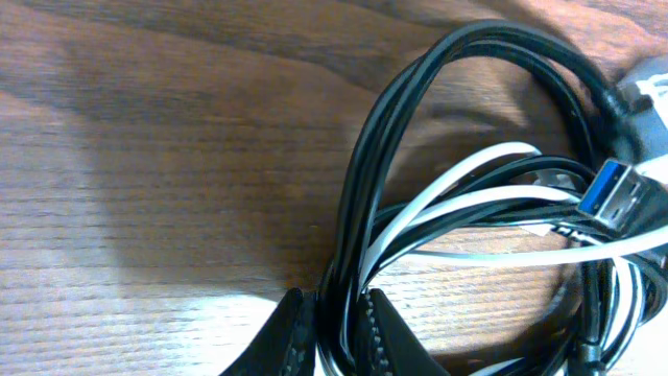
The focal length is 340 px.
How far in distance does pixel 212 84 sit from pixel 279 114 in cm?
1.7

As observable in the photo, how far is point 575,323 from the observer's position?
5.02 inches

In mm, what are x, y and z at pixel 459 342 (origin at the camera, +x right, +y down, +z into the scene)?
(45, 56, 123)

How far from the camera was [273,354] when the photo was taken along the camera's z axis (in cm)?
6.0

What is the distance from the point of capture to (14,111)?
7.1cm

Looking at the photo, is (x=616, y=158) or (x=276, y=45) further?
(x=616, y=158)

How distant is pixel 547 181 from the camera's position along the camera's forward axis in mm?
98

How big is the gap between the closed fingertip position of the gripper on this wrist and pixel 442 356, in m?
0.056

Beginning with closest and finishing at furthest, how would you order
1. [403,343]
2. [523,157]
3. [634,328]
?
1. [403,343]
2. [523,157]
3. [634,328]

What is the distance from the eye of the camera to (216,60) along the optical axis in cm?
7.6

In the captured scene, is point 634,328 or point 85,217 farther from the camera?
point 634,328

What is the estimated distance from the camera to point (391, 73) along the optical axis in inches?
3.39

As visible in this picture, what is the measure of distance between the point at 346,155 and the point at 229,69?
0.035 m

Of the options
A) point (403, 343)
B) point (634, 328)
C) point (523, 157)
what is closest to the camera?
point (403, 343)

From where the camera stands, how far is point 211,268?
0.092m

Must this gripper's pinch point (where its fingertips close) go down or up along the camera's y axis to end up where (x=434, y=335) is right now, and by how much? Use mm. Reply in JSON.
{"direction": "down", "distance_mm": 18}

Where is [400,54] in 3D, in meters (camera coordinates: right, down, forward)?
(0.016, -0.033, 0.085)

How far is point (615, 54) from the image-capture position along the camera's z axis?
0.325ft

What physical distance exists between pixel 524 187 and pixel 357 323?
0.058 meters

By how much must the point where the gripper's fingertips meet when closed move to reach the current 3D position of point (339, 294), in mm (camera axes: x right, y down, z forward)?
(2, -7, -8)

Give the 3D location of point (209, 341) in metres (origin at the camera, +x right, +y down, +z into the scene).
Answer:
(-0.037, 0.045, 0.099)

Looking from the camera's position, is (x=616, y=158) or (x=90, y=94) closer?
(x=90, y=94)

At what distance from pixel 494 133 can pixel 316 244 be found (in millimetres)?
61

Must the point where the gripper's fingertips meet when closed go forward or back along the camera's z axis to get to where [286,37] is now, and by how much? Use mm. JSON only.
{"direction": "back", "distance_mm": 17}

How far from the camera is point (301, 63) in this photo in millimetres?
80

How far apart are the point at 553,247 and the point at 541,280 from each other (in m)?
0.015
